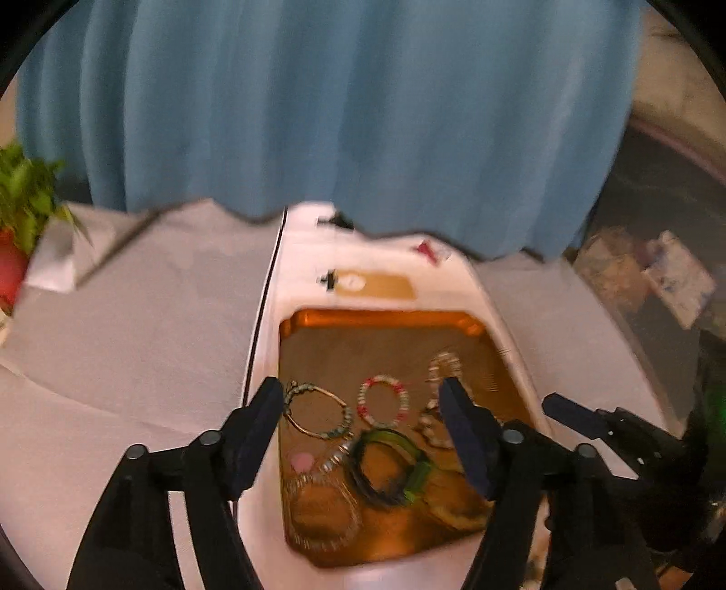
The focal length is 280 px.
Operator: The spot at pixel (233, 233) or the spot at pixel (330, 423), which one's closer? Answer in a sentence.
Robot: The closer one is the spot at pixel (330, 423).
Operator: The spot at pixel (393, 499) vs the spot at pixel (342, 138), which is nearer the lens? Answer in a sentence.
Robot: Pretty sure it's the spot at pixel (393, 499).
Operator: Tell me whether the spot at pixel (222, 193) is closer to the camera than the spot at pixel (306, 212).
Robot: Yes
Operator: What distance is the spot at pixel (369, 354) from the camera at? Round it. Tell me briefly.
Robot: Close to 30 cm.
